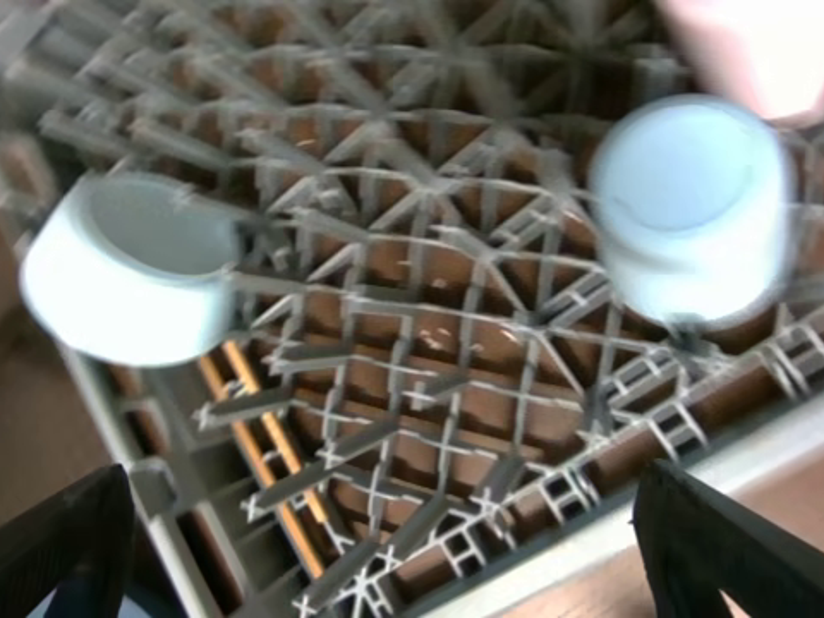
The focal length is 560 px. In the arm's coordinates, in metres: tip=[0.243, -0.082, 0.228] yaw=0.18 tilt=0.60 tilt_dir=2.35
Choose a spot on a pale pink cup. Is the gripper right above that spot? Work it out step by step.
Pale pink cup: pixel (780, 52)
Where the gripper would land: (538, 395)
Gap right in the image: about 0.098 m
Gap up in the image: about 0.139 m
Image right, in the arm's axes = (cos(yaw), sin(yaw)) = (cos(0.18), sin(0.18)) = (0.984, 0.179)
Image up, in the arm's axes = (-sin(yaw), cos(yaw)) = (-0.179, 0.984)
Move = gap right * image right + gap up * image up = 0.098 * (0.984, 0.179) + 0.139 * (-0.179, 0.984) = (0.072, 0.154) m
New position = tip + move = (0.243, -0.082) + (0.072, 0.154) = (0.315, 0.072) m
Length of the move = sqrt(0.072^2 + 0.154^2) = 0.170 m
Lined up (within 0.02 m)? 0.170 >= 0.02, so no
